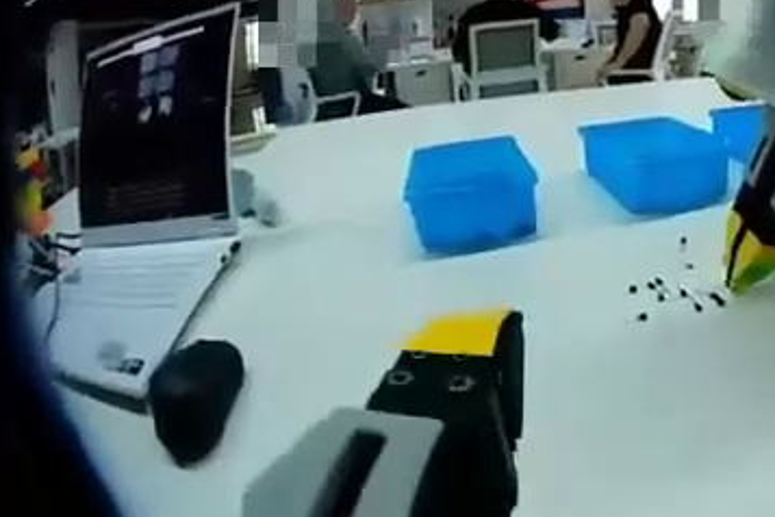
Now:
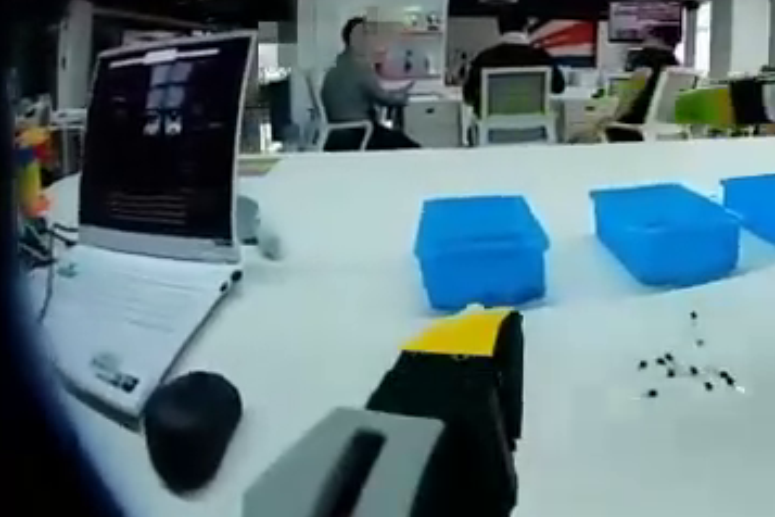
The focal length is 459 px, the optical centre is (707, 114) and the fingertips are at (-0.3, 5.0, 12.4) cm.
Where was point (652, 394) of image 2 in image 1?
[643, 317]
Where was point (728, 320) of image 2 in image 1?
[718, 244]
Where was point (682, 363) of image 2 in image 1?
[672, 286]
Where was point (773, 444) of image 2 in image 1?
[766, 365]
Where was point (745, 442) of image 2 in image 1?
[737, 367]
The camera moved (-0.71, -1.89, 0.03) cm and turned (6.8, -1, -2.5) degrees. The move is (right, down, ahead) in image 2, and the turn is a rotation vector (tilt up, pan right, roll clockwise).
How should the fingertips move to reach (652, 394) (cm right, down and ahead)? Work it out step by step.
Same point in image 1: (643, 317)
Lens distortion: too large to triangulate
Depth by eye ≈ 24.7 cm
Right of the camera ≈ -3.5 cm
Down from the camera ≈ 17.4 cm
From the fingertips = (right, down, depth) − fingertips = (-3.5, 17.4, 24.7) − (-0.3, 5.0, 12.4) = (-3.2, 12.4, 12.3) cm
If I closed now, would that point be between the fingertips? no
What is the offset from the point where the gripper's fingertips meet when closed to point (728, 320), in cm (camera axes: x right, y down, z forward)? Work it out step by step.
Same point in image 1: (718, 244)
Lens distortion: too large to triangulate
Depth by eye ≈ 34.6 cm
Right of the camera ≈ 1.7 cm
Down from the camera ≈ 16.6 cm
From the fingertips = (right, down, depth) − fingertips = (1.7, 16.6, 34.6) − (-0.3, 5.0, 12.4) = (2.0, 11.6, 22.2) cm
If I closed now, would that point be between the fingertips? no
